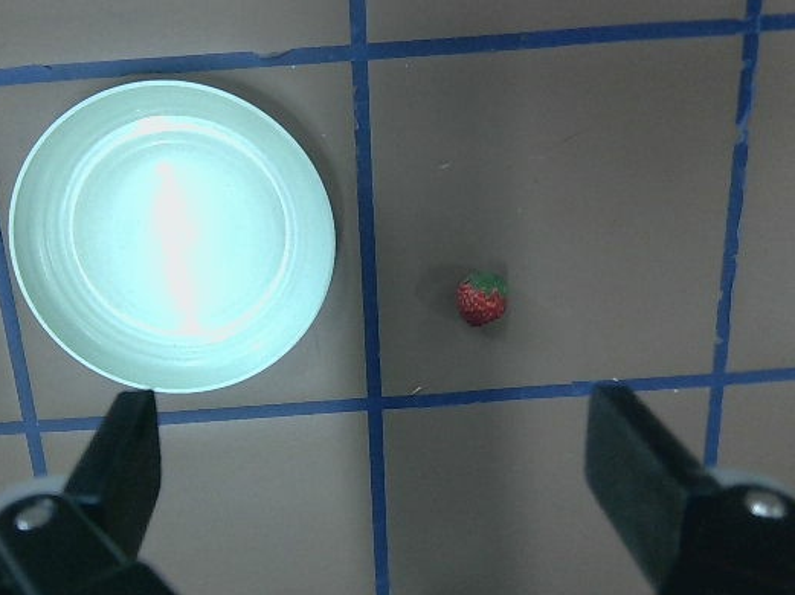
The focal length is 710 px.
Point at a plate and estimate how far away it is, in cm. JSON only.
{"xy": [174, 231], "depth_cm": 45.2}
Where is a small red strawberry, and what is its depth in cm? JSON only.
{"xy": [482, 292], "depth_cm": 44.8}
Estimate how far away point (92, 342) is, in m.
0.458
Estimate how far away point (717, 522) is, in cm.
9.7
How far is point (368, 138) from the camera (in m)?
0.445
